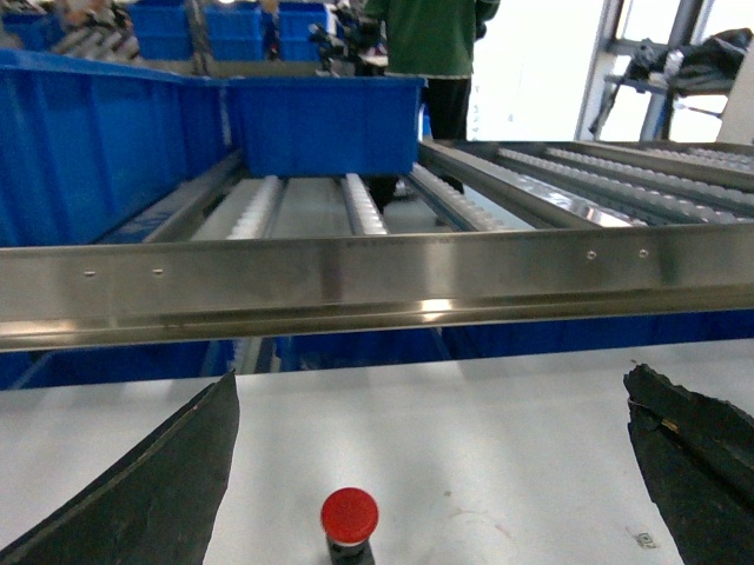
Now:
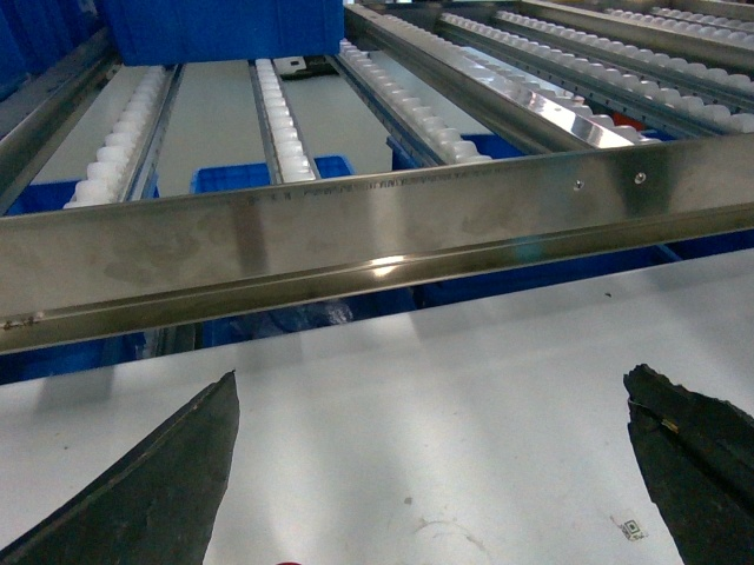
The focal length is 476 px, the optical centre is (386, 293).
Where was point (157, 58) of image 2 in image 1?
[273, 169]
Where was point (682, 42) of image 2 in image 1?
[706, 172]
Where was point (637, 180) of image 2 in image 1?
[641, 255]
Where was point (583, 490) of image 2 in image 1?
[601, 504]
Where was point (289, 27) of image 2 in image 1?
[374, 151]
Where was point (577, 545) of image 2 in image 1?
[593, 544]
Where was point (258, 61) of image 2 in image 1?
[349, 175]
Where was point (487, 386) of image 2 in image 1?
[520, 419]
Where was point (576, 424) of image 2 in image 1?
[598, 455]
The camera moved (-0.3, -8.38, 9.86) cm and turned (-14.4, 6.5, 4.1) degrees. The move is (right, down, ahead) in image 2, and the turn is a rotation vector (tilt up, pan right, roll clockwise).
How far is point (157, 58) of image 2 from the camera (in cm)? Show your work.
In image 1: (273, 169)
Lens distortion: small
Corrected for the turn = (273, 169) rotated by (14.4, -6.5, -4.1) degrees = (184, 34)
Shift in x = 184 − 157 = 27 px
Pixels from centre = 184 − 386 = -202 px
Depth = (focal length × move right − pixels from centre × move ahead) / shift = (476 × (-0.3) − (-202) × 9.86) / 27 = (-142.8 − (-1991.72)) / 27 = 1848.92 / 27 = 68.5 cm
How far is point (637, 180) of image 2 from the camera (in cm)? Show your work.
In image 1: (641, 255)
Lens distortion: small
Corrected for the turn = (641, 255) rotated by (14.4, -6.5, -4.1) degrees = (580, 118)
Shift in y = 118 − 180 = -62 px
Pixels from centre = 118 − 293 = -175 px
Depth = (focal length × move down − pixels from centre × move ahead) / shift = (476 × (-8.38) − (-175) × 9.86) / (-62) = (-3988.88 − (-1725.5)) / (-62) = -2263.38 / (-62) = 36.5 cm
